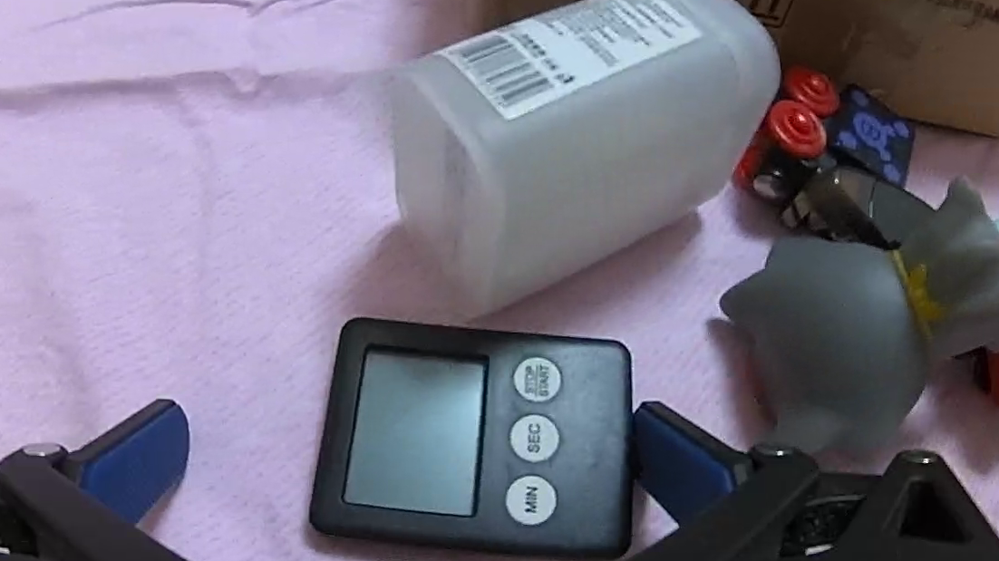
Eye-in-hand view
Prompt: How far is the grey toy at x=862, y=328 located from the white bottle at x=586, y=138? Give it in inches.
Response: About 3.0 inches.

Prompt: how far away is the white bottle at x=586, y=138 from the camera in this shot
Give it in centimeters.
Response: About 12.5 centimeters.

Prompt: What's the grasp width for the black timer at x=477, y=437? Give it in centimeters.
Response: About 6.7 centimeters.

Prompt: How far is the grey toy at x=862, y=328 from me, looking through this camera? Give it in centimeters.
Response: About 12.3 centimeters.

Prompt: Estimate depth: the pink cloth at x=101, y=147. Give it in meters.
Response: About 0.194 meters.

